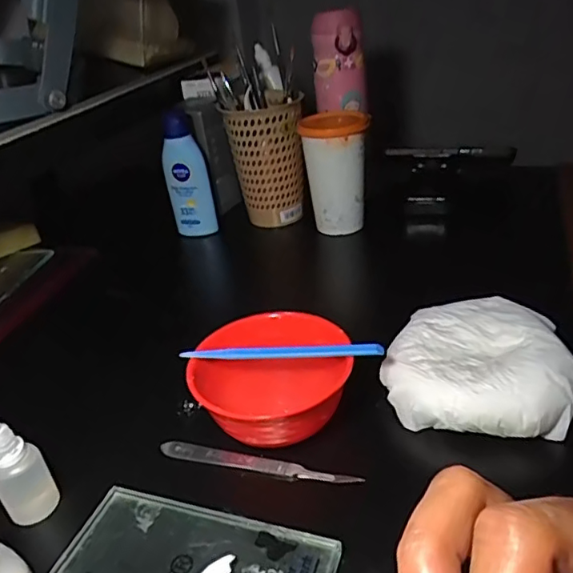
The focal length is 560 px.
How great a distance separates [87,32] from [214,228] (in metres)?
0.303

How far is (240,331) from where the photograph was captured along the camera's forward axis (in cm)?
41.9

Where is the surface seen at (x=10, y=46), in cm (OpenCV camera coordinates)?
(-31.2, -27.2, 63.7)

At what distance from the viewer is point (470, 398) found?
0.351m

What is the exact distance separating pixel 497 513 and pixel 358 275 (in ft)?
1.798

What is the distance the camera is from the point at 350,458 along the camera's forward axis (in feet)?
1.354

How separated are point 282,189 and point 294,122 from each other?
0.079 meters

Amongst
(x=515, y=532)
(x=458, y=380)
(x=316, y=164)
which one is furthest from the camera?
(x=316, y=164)

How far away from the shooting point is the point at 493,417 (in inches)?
13.63

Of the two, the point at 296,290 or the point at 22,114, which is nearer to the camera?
the point at 22,114

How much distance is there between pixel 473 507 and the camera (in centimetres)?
15.8

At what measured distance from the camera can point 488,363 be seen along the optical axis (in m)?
0.377

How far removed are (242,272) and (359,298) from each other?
0.154 m

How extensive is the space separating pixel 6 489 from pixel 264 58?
59.2 centimetres

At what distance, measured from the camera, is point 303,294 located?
731mm

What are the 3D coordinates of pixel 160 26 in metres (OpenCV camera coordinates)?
(-0.160, -0.329, 0.714)

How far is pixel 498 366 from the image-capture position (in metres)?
0.371

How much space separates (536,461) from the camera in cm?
36.2

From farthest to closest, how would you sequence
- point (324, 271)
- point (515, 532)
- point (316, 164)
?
point (324, 271), point (316, 164), point (515, 532)

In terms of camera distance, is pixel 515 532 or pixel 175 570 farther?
pixel 175 570

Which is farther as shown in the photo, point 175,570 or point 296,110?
point 296,110

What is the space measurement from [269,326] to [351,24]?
1.256ft

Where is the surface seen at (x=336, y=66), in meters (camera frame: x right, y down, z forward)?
(0.057, -0.251, 0.642)
